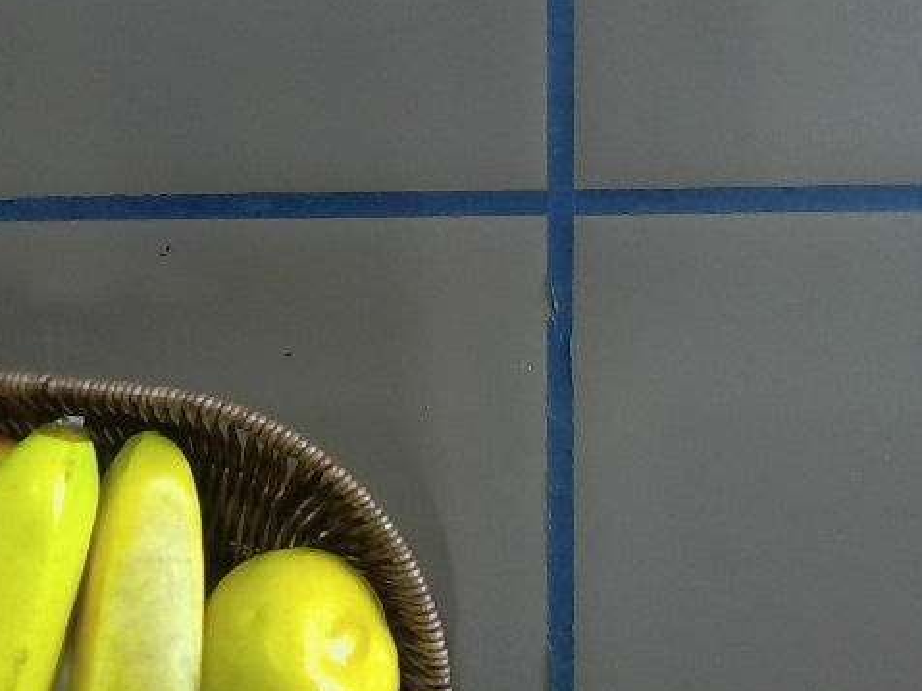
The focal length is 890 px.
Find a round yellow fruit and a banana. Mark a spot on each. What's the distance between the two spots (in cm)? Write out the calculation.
Round yellow fruit: at (301, 668), depth ≈ 28.9 cm
Banana: at (143, 591), depth ≈ 29.0 cm
Difference across the image ≈ 5.7 cm
Depth difference = 29.0 − 28.9 = 0.1 cm
Distance = √(difference across the image² + depth difference²) = √(5.7² + 0.1²) = 5.7 cm
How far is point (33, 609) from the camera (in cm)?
26.8
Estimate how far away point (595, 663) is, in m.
0.358
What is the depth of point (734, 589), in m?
0.353
